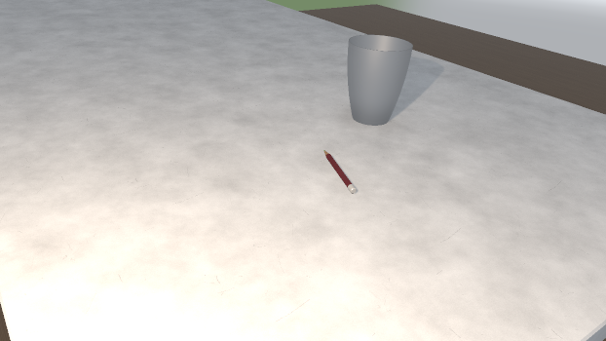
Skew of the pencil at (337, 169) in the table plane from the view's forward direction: 18°
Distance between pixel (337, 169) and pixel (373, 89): 15.9 centimetres
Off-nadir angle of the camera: 61°
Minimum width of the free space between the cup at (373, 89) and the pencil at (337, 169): 11.4 centimetres
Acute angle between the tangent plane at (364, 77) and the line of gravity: 6°
